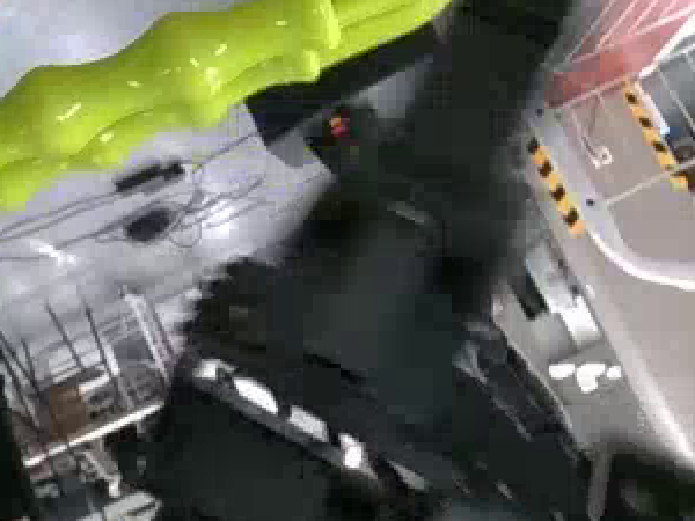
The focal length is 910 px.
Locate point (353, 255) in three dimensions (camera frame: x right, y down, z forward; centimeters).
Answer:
(0.1, -0.1, 22.4)

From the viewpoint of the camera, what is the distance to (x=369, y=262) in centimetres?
22.3

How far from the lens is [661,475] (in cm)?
28.7

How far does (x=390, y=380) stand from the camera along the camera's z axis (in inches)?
9.68

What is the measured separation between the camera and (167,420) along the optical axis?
12.08 inches

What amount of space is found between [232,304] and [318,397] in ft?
0.131

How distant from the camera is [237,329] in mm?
273

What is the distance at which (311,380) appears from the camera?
26.4 centimetres

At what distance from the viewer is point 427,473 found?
0.889 ft

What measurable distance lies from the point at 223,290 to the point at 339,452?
0.233ft

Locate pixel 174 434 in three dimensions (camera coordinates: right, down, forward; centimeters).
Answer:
(-5.9, 5.9, 30.7)

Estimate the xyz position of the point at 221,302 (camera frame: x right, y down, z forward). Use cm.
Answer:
(-4.0, 1.3, 28.3)

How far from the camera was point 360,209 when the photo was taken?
0.745ft

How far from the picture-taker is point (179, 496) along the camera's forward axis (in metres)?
0.311
